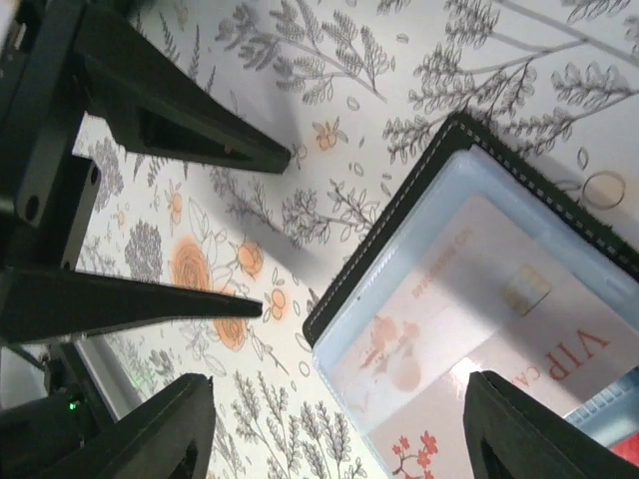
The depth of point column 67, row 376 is 14.8in.
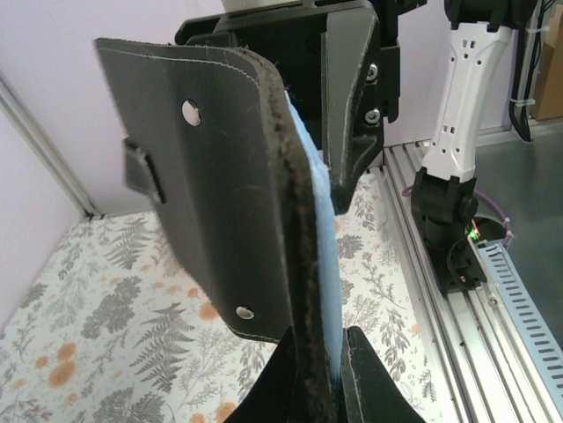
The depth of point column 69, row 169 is 35.8in.
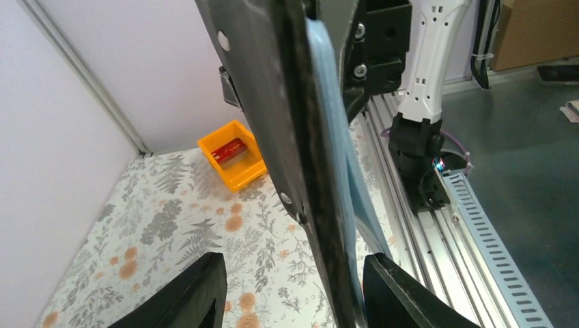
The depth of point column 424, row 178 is 22.8in.
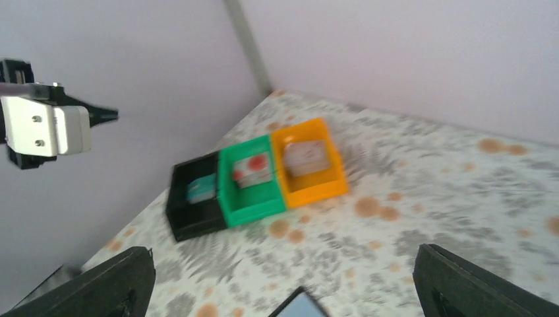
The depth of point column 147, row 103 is 26.9in.
